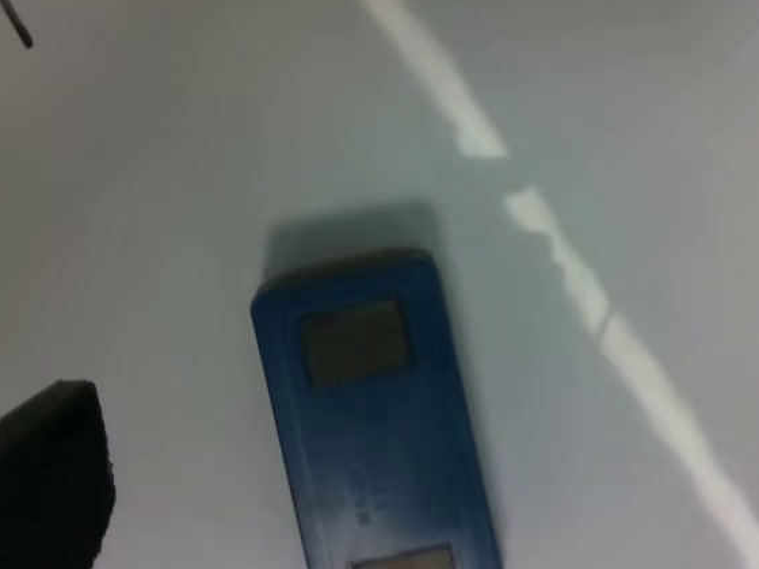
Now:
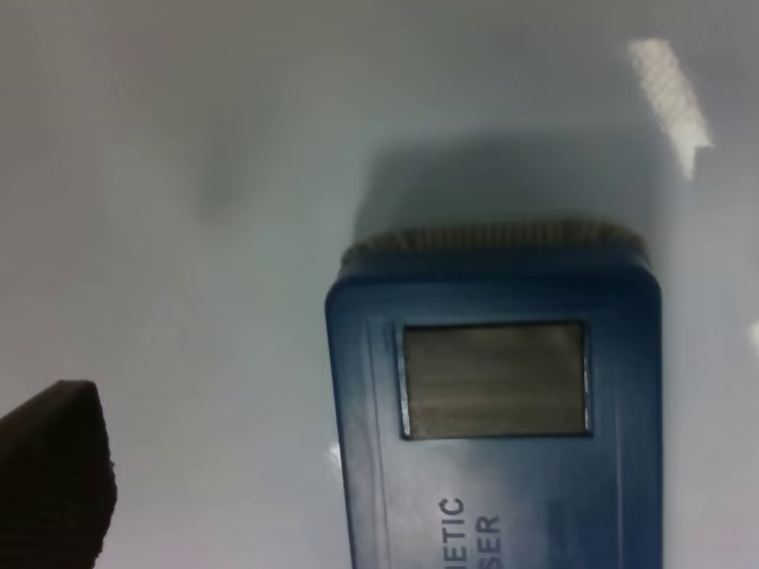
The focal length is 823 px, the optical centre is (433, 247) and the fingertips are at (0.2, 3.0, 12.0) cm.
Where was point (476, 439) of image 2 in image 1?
[351, 380]
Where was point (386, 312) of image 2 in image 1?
[289, 308]
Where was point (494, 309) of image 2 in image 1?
[349, 296]
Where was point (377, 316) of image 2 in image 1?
[284, 311]
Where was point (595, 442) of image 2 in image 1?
[415, 365]
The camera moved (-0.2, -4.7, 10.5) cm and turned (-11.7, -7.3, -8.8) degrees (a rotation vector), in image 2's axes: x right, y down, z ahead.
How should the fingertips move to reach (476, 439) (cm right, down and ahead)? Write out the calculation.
In image 1: (351, 380)
Lens distortion: small
Without the rotation = (351, 380) rotated by (11.7, 7.3, 8.8) degrees = (450, 205)
Shift in y = 205 - 439 = -234 px
Pixels from centre = 205 - 247 = -42 px
Depth = (focal length * move down - pixels from centre * move ahead) / shift = (823 * (-4.7) - (-42) * 10.5) / (-234) = (-3868.1 - (-441)) / (-234) = -3427.1 / (-234) = 14.6 cm
Right of the camera = (x - centre x) * depth / focal length = (476 - 433) * 14.6 / 823 = 0.8 cm
Down from the camera = (y - centre y) * depth / focal length = (439 - 247) * 14.6 / 823 = 3.4 cm
Offset = (right, down, depth) - fingertips = (0.8, 3.4, 14.6) - (0.2, 3.0, 12.0) = (0.6, 0.4, 2.6) cm
Would the fingertips close on that exact spot? no
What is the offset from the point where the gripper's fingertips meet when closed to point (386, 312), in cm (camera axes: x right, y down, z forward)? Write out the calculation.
In image 1: (289, 308)
Lens distortion: small
Without the rotation = (289, 308) rotated by (11.7, 7.3, 8.8) degrees = (400, 125)
Shift in y = 125 - 312 = -187 px
Pixels from centre = 125 - 247 = -122 px
Depth = (focal length * move down - pixels from centre * move ahead) / shift = (823 * (-4.7) - (-122) * 10.5) / (-187) = (-3868.1 - (-1281)) / (-187) = -2587.1 / (-187) = 13.8 cm
Right of the camera = (x - centre x) * depth / focal length = (386 - 433) * 13.8 / 823 = -0.8 cm
Down from the camera = (y - centre y) * depth / focal length = (312 - 247) * 13.8 / 823 = 1.1 cm
Offset = (right, down, depth) - fingertips = (-0.8, 1.1, 13.8) - (0.2, 3.0, 12.0) = (-1.0, -1.9, 1.8) cm
Would the fingertips close on that exact spot? no
